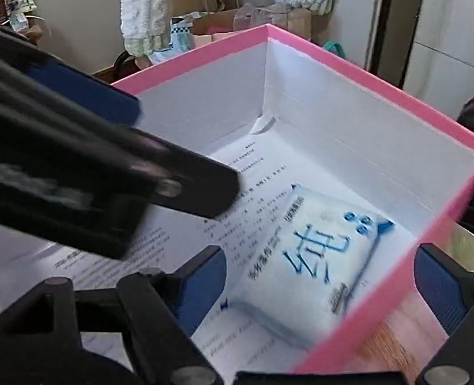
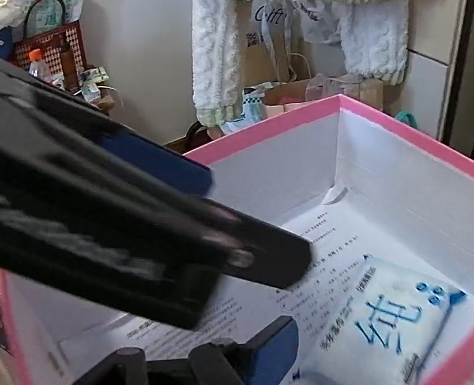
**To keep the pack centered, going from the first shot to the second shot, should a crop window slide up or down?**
down

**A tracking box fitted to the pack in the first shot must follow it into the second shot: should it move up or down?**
down

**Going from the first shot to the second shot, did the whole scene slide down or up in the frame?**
down

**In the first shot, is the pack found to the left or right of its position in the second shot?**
left

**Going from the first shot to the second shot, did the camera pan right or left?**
left

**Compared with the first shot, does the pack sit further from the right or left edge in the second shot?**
left

